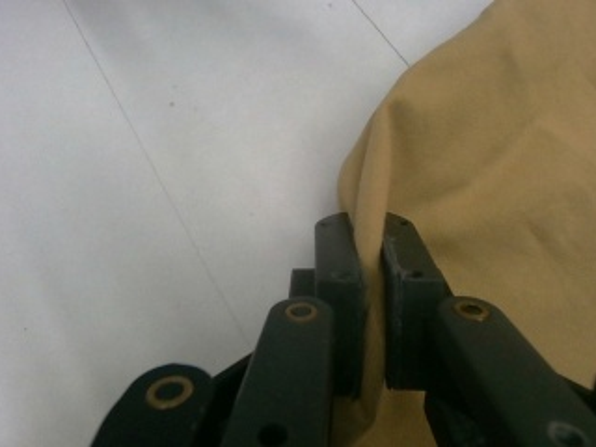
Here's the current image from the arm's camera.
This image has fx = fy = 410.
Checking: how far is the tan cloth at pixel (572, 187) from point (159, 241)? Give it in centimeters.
It comes to 11.8 cm.

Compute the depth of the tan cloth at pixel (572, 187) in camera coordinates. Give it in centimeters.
It's 9.4 cm away.

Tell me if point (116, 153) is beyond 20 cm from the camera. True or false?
false

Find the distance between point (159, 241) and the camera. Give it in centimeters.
I'd say 13.2 cm.

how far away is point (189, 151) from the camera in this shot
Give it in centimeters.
It's 14.0 cm away.

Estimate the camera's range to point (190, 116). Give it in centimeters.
14.3 cm.

